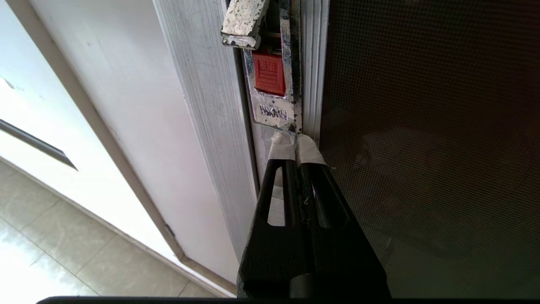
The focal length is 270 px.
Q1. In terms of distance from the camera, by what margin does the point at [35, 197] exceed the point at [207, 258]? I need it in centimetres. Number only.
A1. 71.6

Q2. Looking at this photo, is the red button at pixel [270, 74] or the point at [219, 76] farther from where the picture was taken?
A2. point at [219, 76]

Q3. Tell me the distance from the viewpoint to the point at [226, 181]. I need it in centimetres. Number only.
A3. 18.9

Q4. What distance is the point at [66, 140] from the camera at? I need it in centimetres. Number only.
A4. 97.9

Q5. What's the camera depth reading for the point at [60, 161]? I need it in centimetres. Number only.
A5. 133.9

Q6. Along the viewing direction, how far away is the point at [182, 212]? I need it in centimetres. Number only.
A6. 95.3

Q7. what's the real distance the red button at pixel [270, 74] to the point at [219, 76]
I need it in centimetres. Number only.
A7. 3.3

